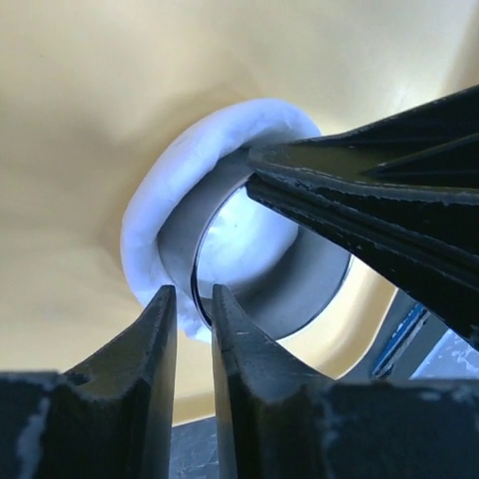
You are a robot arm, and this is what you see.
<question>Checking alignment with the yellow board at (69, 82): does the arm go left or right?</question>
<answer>left</answer>
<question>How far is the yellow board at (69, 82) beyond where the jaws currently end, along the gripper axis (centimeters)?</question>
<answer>4.2</answer>
